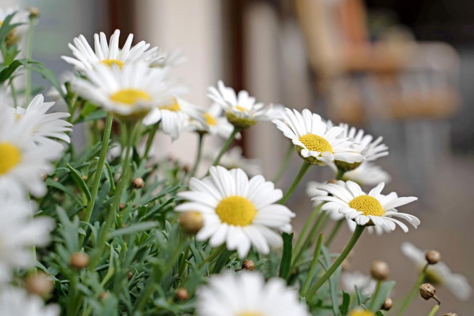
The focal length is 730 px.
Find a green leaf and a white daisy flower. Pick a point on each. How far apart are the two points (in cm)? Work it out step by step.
Green leaf: pixel (286, 255), depth: about 29.2 cm
White daisy flower: pixel (238, 210), depth: about 23.5 cm
Difference in the image plane: about 2.9 cm
Depth difference = 29.2 - 23.5 = 5.7 cm
Straight-line distance = sqrt(difference in the image plane^2 + depth difference^2) = sqrt(2.9^2 + 5.7^2) = 6.4 cm
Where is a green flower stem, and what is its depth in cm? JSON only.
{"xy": [99, 170], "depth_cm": 26.3}
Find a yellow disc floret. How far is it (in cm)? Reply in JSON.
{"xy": [129, 96], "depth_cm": 22.6}
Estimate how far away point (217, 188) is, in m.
0.244
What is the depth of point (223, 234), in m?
0.226
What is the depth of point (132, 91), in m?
0.228
